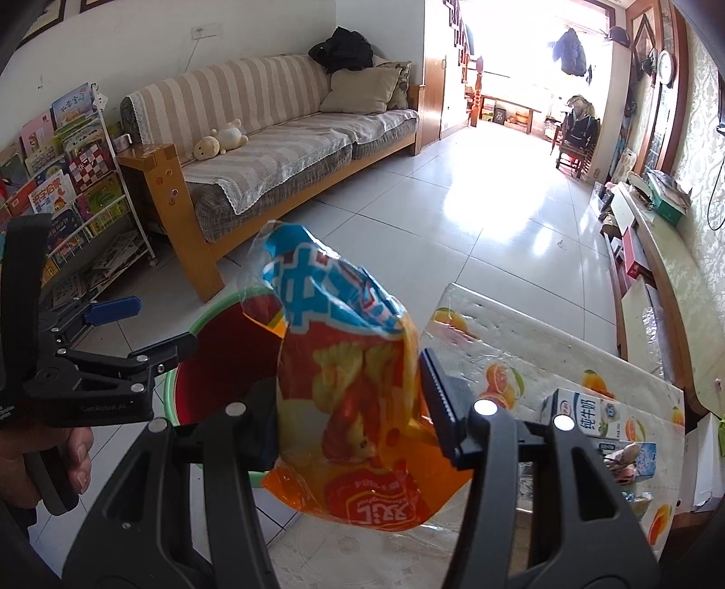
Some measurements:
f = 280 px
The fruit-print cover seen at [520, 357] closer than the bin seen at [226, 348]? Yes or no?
Yes.
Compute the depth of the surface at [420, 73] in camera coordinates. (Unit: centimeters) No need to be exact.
161
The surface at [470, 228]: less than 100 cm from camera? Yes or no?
No.
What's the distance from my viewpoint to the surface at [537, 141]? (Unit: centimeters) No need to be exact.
298
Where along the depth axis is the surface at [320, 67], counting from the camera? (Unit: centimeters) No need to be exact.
147
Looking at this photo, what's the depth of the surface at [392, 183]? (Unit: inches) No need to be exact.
64
